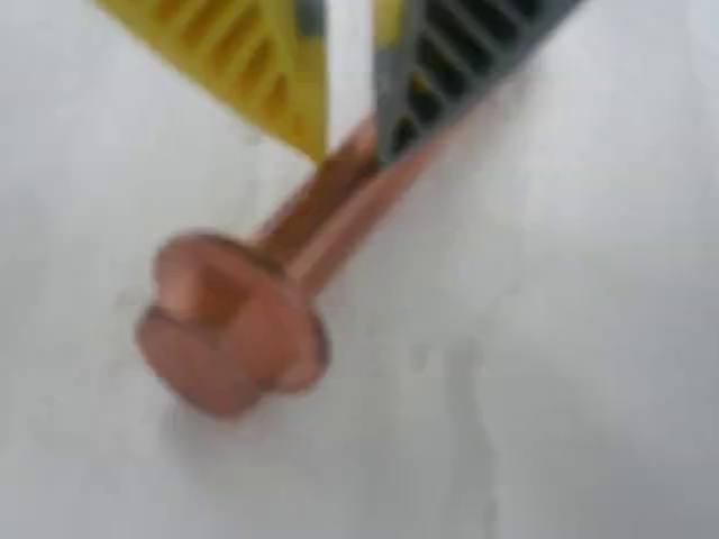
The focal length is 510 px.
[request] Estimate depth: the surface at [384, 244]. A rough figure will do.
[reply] It's 12 cm away.
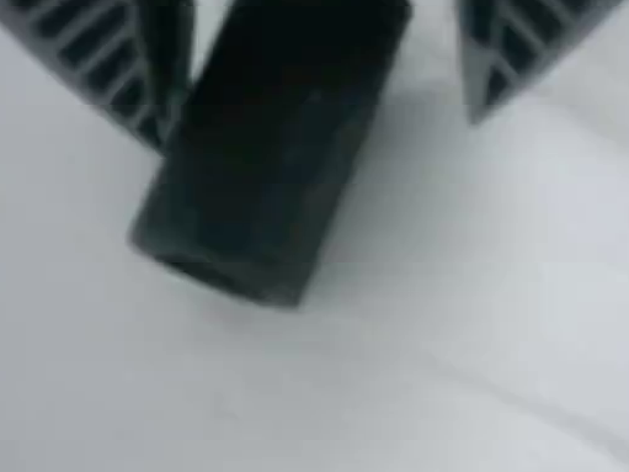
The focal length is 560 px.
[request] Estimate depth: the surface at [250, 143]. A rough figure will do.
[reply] It's 9 cm away.
